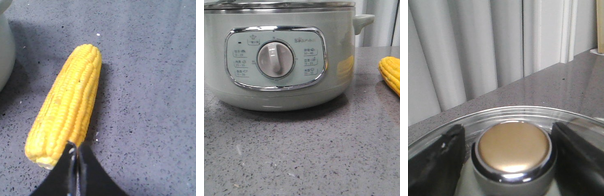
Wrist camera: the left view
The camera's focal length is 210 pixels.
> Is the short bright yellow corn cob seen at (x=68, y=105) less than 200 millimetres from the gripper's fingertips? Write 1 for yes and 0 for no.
1
